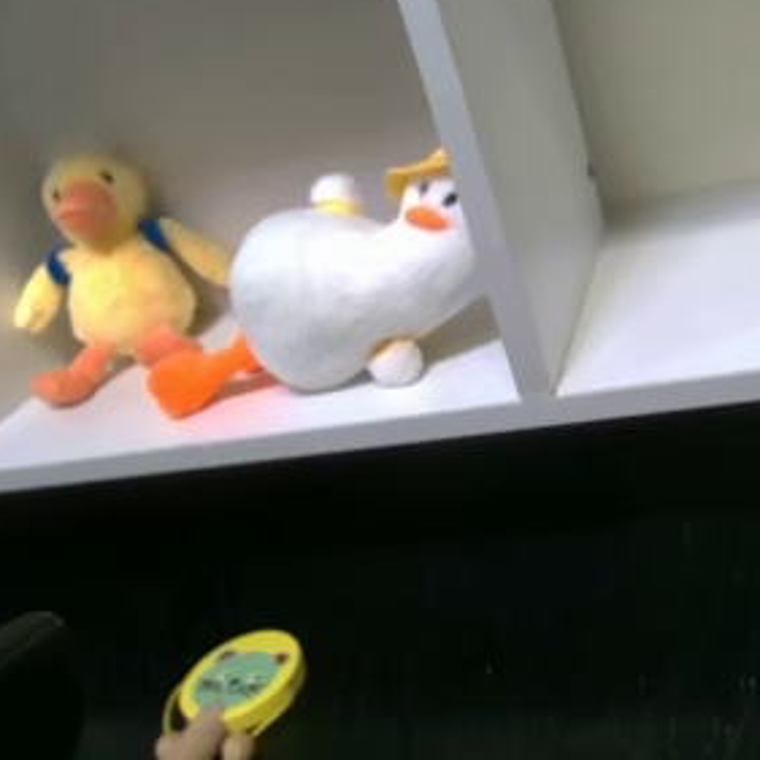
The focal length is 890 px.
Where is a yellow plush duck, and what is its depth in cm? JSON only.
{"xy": [123, 288], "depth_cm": 46.0}
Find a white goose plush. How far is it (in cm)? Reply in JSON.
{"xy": [352, 282], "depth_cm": 35.0}
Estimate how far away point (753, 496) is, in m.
0.379
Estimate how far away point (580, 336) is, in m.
0.363
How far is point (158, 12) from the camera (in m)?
0.453
